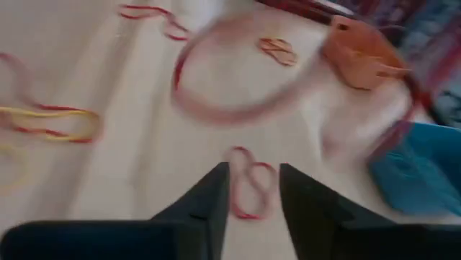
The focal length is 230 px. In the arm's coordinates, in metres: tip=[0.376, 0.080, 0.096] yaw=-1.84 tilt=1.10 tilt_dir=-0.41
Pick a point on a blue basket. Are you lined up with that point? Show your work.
Blue basket: at (416, 172)
Going straight down, the gripper lands at: (210, 238)
Error right in the picture: about 0.201 m
Error up in the picture: about 0.067 m
Picture right, in the arm's axes = (cos(yaw), sin(yaw)) = (cos(-1.84), sin(-1.84)) = (-0.266, -0.964)
Picture up, in the arm's axes = (-sin(yaw), cos(yaw)) = (0.964, -0.266)
Move = error right * picture right + error up * picture up = 0.201 * (-0.266, -0.964) + 0.067 * (0.964, -0.266) = (0.011, -0.212) m
Target = tip + move = (0.376, 0.080) + (0.011, -0.212) = (0.387, -0.132) m
Length of the move = sqrt(0.011^2 + (-0.212)^2) = 0.212 m
Lined up (within 0.02 m)? 0.212 >= 0.02, so no
